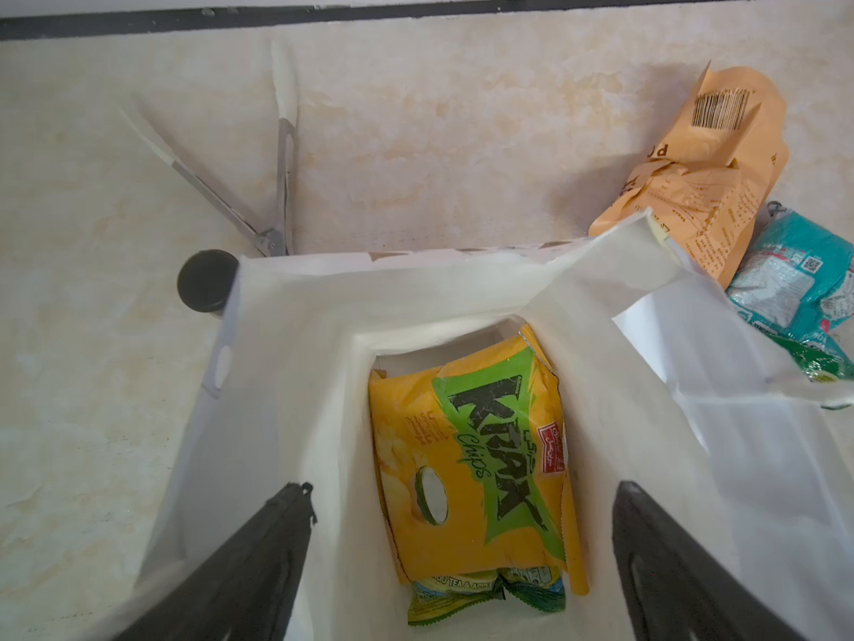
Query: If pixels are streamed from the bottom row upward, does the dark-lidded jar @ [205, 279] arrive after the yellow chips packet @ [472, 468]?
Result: yes
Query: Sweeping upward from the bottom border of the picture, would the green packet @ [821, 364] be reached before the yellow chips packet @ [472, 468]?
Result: no
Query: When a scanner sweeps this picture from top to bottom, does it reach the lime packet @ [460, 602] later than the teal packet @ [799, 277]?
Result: yes
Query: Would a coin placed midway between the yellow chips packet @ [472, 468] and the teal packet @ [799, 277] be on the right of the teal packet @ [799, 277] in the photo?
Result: no
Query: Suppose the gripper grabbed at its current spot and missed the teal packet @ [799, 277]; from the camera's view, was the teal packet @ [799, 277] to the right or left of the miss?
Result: right
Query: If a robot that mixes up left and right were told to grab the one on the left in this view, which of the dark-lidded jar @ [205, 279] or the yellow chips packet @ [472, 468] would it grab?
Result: the yellow chips packet
